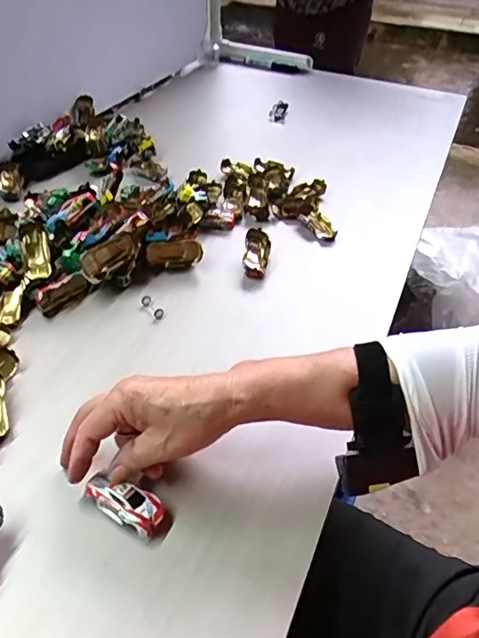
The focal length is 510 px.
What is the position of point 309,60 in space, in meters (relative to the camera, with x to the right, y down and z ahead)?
(0.150, -0.555, 1.103)

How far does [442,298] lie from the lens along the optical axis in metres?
1.455

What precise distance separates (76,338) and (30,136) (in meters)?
0.385

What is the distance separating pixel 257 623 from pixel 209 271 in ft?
1.226

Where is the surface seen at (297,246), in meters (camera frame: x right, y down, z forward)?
(0.077, -0.095, 0.678)

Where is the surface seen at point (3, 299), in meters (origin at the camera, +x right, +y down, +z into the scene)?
(-0.250, -0.020, 0.544)

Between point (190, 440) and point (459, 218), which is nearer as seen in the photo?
point (190, 440)

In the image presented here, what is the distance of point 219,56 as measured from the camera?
1.166 meters

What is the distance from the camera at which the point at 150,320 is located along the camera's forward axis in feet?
1.767

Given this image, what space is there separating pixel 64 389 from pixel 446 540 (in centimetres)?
104.7

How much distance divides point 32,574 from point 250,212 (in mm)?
492

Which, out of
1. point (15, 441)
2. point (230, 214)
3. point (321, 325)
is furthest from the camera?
point (321, 325)

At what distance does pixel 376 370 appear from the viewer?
1.190ft

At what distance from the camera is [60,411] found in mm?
448

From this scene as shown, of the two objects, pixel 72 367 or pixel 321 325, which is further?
pixel 321 325

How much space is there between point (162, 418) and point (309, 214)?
1.388 ft

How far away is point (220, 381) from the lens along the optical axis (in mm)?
358

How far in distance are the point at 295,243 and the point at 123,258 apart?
23.6cm

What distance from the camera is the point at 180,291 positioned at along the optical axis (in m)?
0.574

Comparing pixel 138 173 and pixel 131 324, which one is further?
pixel 138 173

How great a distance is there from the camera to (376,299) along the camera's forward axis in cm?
71.3

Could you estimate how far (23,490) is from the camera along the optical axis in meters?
0.391

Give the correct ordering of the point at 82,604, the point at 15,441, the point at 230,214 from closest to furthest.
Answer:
the point at 82,604
the point at 15,441
the point at 230,214
